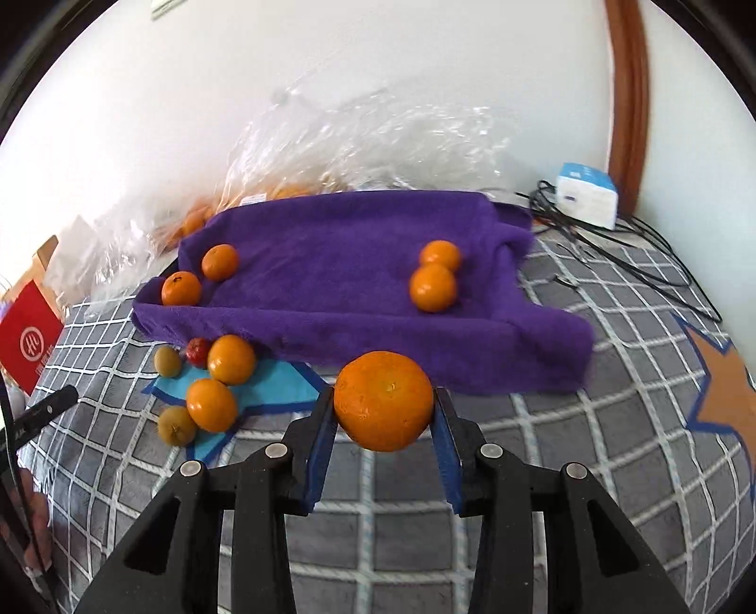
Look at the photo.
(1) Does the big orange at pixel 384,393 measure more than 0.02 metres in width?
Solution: Yep
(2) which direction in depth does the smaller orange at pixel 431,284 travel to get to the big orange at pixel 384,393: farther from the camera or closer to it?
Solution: closer
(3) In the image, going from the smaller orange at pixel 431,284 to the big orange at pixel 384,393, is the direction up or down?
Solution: down
